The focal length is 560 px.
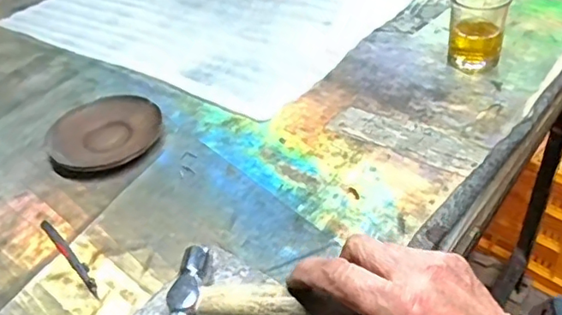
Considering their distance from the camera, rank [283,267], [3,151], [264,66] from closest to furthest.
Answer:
[283,267] < [3,151] < [264,66]

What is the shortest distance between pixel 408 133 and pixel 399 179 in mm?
68

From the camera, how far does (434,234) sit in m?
0.44

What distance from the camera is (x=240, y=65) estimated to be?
66.7 centimetres

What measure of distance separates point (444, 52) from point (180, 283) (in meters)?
0.45

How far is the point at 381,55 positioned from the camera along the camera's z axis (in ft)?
2.16

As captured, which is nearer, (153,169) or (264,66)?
(153,169)

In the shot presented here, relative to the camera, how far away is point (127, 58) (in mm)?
709

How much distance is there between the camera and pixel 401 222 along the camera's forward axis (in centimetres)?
46.2

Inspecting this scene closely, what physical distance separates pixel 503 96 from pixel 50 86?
1.701 feet

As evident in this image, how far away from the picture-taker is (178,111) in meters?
0.61

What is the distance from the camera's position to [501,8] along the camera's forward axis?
0.58 metres

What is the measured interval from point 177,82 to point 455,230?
0.36m

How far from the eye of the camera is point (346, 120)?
575mm

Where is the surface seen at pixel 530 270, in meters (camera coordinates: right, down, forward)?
(0.460, 0.208, 1.036)

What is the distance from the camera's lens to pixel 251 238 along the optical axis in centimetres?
46.9

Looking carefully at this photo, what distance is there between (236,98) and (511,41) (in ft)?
1.08

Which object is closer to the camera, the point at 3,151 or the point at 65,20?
the point at 3,151

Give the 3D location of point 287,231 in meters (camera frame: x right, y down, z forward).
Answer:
(0.005, 0.062, 0.469)

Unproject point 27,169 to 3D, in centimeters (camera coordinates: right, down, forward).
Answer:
(-25.0, 1.1, 55.6)

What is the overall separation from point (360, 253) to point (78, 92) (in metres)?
0.47

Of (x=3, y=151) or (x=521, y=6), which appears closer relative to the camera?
(x=3, y=151)

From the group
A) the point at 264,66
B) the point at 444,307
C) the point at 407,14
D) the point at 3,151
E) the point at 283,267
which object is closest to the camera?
the point at 444,307
